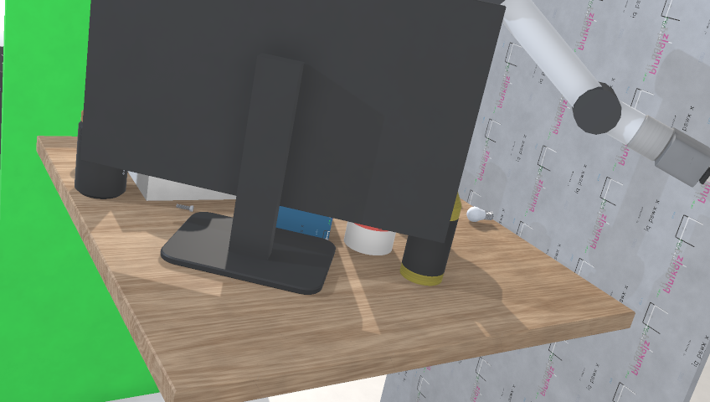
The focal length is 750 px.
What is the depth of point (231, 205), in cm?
119.0
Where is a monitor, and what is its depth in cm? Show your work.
Location: (290, 117)
Endpoints: (81, 147), (469, 147)
Apparent size = 469 - 81 = 388 px
True size: about 52.2 cm
Distance from the camera = focal length * true size / apparent size = 750 * 52.2 / 388 = 100.9 cm
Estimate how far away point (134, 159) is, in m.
1.016
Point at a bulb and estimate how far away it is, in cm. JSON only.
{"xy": [479, 214], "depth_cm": 132.0}
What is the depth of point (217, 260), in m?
0.984
